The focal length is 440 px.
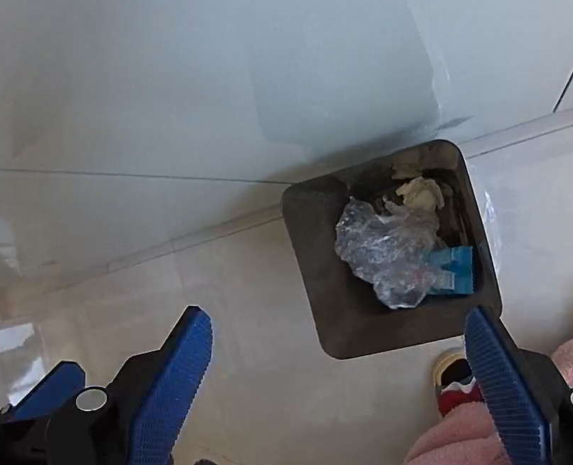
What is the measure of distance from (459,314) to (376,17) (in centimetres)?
36.9

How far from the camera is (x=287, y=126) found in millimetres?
333

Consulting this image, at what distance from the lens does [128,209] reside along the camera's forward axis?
0.488 meters

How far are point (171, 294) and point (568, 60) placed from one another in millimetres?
944

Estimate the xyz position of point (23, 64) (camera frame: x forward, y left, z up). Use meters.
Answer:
(0.137, 0.103, 0.062)

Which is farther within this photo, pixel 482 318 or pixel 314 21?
pixel 314 21

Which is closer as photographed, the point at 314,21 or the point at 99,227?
the point at 314,21

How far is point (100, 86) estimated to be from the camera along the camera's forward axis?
181mm

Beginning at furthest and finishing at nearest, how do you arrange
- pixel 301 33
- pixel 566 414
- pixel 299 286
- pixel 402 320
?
1. pixel 299 286
2. pixel 402 320
3. pixel 301 33
4. pixel 566 414

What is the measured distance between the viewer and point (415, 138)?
19.82 inches

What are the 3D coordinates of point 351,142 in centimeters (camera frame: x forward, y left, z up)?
(45.0, -6.7, 9.5)

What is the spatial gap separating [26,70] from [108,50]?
3.5 cm

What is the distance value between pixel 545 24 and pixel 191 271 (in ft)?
2.905

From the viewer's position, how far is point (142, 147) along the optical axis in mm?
285

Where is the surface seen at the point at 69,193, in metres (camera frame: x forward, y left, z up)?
(0.342, 0.187, 0.030)

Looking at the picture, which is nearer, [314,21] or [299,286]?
[314,21]

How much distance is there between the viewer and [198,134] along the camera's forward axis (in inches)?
11.60

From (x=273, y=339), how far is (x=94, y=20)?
32.53 inches

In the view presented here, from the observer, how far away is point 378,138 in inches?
17.82

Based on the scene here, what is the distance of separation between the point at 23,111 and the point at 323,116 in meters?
0.220

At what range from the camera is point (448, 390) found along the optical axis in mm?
693

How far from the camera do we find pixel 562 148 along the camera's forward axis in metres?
0.595

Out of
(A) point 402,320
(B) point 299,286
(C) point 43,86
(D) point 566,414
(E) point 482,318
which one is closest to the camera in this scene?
(D) point 566,414
